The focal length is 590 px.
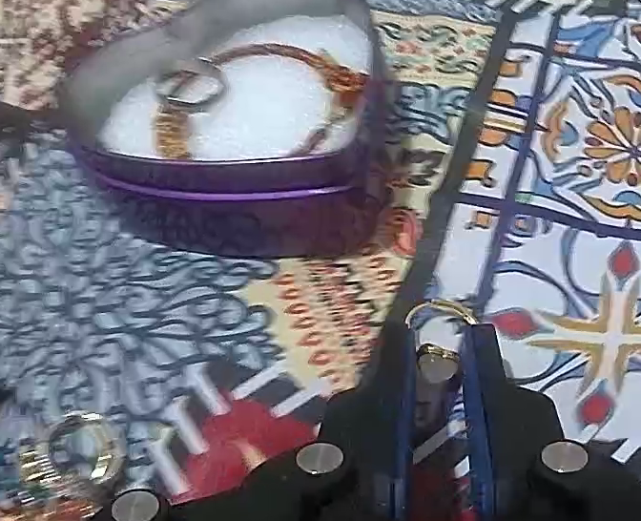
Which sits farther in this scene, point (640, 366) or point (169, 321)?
point (169, 321)

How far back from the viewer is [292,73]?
0.555 ft

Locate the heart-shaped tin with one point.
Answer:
[225, 150]

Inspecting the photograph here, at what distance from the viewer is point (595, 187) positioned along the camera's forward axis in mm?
150

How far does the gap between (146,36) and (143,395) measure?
0.368 ft

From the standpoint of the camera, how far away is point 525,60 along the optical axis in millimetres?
179

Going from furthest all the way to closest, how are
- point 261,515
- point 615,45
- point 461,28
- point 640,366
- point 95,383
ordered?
point 461,28 > point 615,45 > point 95,383 > point 640,366 > point 261,515

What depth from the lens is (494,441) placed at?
84mm

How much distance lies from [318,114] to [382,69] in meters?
0.021

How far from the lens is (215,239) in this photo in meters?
0.156

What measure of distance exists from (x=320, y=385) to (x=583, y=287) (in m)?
0.067

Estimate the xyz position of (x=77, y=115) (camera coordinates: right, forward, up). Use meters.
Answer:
(-0.075, 0.164, 0.041)

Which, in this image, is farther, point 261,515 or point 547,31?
point 547,31

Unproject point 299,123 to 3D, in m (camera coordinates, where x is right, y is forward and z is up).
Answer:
(-0.006, 0.156, 0.037)

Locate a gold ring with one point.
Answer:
[435, 329]

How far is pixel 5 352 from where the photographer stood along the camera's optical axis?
15.6cm

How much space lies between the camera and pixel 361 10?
16.5 centimetres

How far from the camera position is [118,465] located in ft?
0.414

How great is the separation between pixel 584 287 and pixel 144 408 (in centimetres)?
10.9
